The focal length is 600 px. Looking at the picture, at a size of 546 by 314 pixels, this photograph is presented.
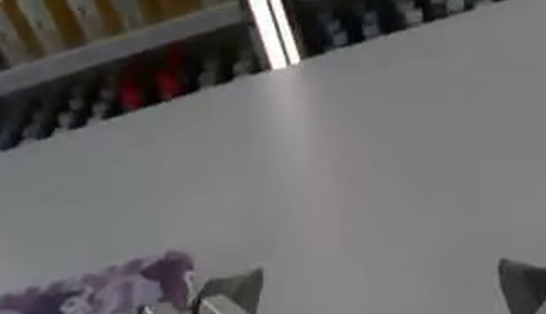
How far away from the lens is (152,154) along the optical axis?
0.520m

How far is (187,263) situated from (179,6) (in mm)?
821

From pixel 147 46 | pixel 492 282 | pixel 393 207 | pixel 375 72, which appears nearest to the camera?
pixel 492 282

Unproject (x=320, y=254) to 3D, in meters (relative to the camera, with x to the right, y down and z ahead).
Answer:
(0.029, 0.056, 0.347)

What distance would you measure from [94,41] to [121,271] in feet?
2.705

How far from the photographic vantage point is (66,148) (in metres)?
0.581

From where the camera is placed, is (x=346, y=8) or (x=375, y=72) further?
(x=346, y=8)

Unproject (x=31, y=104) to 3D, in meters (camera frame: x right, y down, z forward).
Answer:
(-0.522, -0.116, 1.413)

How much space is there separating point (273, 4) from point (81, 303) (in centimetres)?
70.6

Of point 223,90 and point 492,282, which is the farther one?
point 223,90

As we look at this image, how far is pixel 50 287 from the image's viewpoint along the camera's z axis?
15.69 inches

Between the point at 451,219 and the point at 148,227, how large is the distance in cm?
21.0

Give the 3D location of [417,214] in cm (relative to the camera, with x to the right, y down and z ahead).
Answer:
(8.6, 3.4, 34.7)

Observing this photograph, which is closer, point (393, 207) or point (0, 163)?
point (393, 207)

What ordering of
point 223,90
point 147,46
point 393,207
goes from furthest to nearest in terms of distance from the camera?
1. point 147,46
2. point 223,90
3. point 393,207

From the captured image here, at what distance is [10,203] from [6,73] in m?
0.691

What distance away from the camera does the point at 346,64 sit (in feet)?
1.809

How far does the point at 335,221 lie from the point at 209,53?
984 mm

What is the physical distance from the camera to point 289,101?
52.1cm

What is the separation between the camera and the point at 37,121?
4.361ft

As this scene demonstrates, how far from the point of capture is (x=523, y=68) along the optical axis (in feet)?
1.469

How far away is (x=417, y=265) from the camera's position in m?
0.314

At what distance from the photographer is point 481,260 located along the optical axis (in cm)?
30.0
